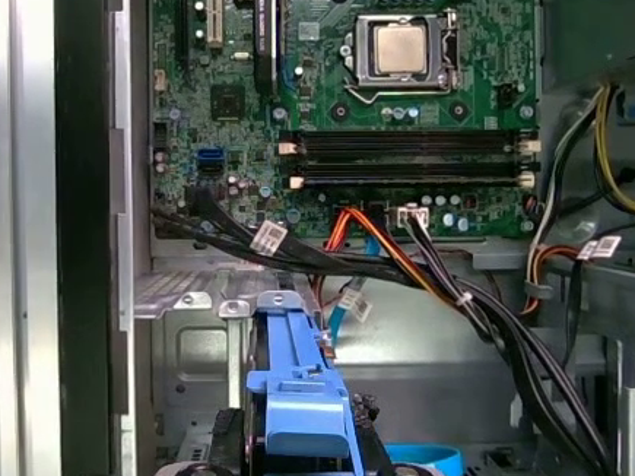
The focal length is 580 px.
Question: Are the camera and the surface at <393, 473> separated by more than 200 mm? Reply YES or NO.
Answer: NO.

Question: From the camera, how far is the surface at <419, 215>? I need it in mm.
Answer: ~351 mm.

Question: How much more distant from the viewpoint is the surface at <400, 203> than the surface at <371, 446>? I need it in mm.
Answer: ~230 mm.

Question: Which one is more distant from the lens: the surface at <174, 272> or the surface at <288, 248>?
Answer: The surface at <174, 272>.

Question: Estimate the camera's range to the surface at <67, 411>. I need it in mm.
Answer: ~207 mm.

